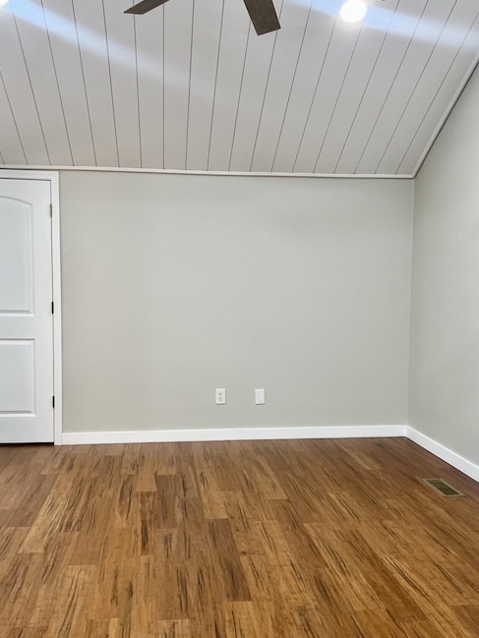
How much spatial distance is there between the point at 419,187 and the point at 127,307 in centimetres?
244

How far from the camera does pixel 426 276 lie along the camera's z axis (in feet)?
14.5

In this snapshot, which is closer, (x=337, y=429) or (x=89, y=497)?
(x=89, y=497)

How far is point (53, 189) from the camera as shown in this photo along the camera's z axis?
436 centimetres

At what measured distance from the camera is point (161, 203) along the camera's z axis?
4.47 metres

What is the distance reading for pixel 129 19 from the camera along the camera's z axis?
334 centimetres

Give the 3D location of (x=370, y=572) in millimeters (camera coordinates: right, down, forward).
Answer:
(559, 1085, 2444)

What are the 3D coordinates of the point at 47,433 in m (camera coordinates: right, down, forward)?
(-1.46, 0.87, 4.40)

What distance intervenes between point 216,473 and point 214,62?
257cm

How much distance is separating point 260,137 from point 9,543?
305cm

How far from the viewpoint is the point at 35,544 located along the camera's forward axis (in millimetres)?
2714

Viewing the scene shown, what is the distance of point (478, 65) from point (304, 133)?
1167 millimetres

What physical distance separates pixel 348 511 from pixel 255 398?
5.22 ft

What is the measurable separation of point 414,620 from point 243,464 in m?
1.95

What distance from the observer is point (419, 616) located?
2109mm

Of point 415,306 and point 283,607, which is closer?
point 283,607

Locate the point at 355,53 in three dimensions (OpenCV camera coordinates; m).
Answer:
(0.71, -1.61, 3.63)

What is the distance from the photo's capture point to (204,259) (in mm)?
4518

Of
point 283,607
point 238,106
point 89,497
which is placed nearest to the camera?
point 283,607

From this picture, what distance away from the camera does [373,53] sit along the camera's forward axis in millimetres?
3638

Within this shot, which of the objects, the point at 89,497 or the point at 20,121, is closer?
the point at 89,497

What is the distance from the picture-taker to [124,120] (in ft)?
13.1

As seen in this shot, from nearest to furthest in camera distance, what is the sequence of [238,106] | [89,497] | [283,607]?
1. [283,607]
2. [89,497]
3. [238,106]
